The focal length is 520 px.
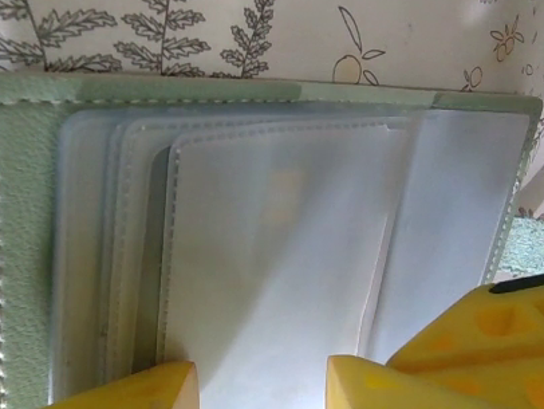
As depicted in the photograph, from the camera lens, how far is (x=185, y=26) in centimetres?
8.1

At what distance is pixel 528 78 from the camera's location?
162mm

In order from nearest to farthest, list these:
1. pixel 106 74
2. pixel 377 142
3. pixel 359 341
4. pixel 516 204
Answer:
1. pixel 106 74
2. pixel 377 142
3. pixel 359 341
4. pixel 516 204

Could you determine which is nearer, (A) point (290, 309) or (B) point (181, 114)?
(B) point (181, 114)

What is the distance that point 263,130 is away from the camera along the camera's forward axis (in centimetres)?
9.6

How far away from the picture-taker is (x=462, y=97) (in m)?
0.135

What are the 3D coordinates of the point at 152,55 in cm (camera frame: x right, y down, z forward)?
(-1.9, -2.3, 7.9)

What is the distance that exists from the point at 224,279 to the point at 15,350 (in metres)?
0.038

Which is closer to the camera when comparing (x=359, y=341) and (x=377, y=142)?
(x=377, y=142)

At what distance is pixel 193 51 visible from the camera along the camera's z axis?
8.4cm

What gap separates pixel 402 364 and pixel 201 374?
0.040 m

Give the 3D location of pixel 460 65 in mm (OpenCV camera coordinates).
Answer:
(49, -36, 136)

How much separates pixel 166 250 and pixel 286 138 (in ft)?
0.102

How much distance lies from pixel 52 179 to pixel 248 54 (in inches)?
1.55

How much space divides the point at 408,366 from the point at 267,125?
0.176 feet

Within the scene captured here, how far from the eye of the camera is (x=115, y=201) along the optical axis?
0.081 metres

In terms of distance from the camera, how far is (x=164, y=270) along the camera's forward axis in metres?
0.091

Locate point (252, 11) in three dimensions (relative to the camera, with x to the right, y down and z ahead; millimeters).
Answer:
(-3, -33, 89)

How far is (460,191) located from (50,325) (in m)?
0.121

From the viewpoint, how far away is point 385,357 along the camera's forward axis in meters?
0.152

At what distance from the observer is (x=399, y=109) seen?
0.394 feet

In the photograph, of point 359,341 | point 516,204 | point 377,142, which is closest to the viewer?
point 377,142
